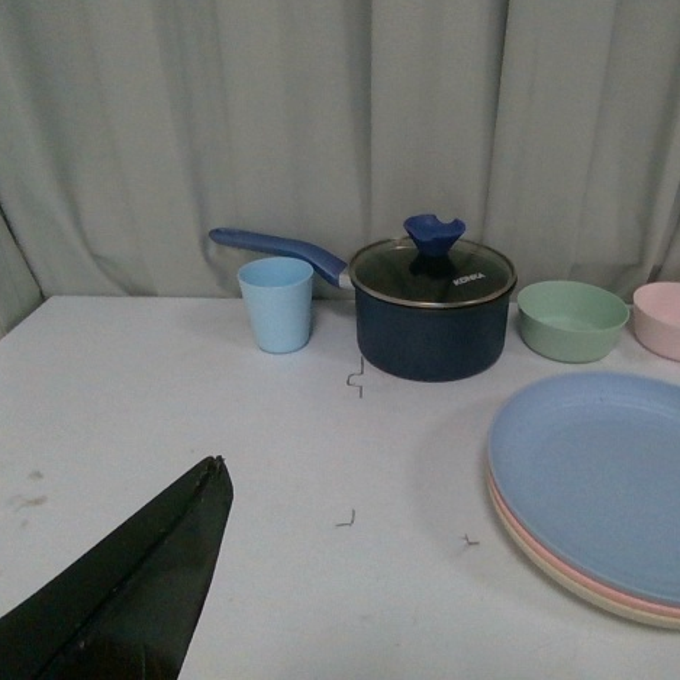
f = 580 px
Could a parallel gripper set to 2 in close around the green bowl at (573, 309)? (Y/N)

N

